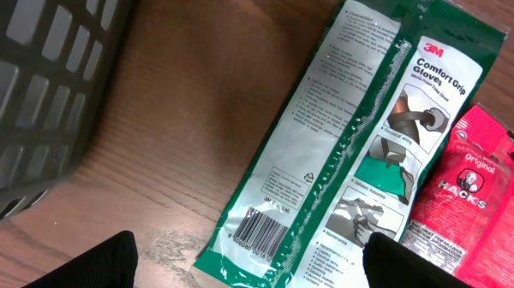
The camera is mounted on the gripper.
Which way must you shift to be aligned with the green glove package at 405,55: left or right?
right

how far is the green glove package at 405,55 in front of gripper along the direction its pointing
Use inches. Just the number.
6.4

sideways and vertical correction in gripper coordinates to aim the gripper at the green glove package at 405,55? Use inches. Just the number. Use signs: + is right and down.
[5.1, -1.7]

